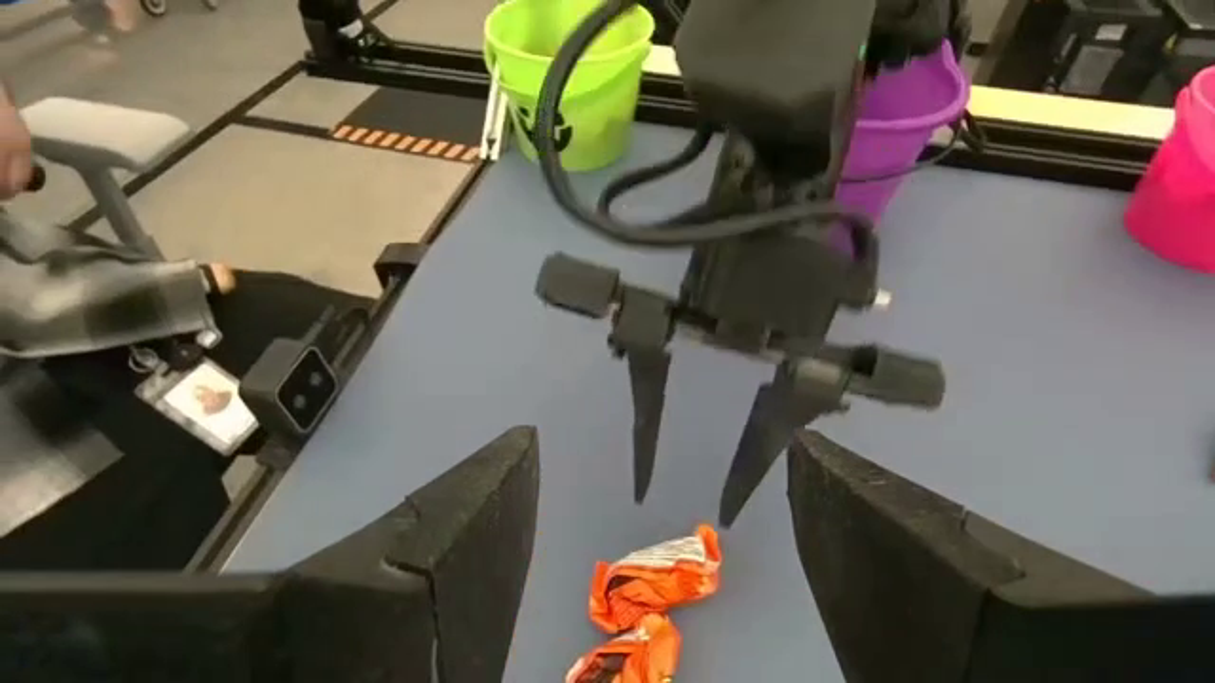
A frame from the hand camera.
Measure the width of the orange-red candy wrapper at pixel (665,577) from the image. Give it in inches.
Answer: About 1.2 inches
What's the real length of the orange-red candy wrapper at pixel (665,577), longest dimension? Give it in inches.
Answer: About 2.9 inches
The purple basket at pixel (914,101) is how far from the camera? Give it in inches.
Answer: About 18.3 inches
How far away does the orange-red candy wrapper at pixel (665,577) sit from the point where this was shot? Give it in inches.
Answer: About 12.2 inches
